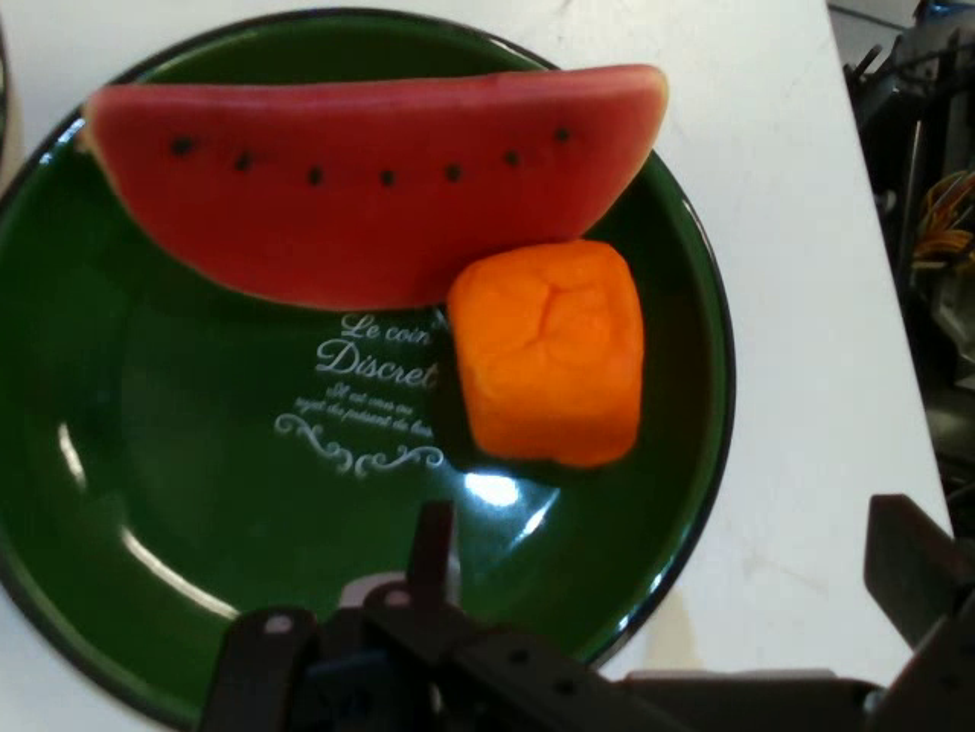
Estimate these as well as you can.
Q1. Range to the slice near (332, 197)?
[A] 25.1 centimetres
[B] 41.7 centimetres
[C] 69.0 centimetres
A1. [A]

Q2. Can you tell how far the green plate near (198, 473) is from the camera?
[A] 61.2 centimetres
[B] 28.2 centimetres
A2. [B]

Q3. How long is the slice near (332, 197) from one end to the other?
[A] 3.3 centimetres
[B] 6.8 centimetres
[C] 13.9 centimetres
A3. [C]

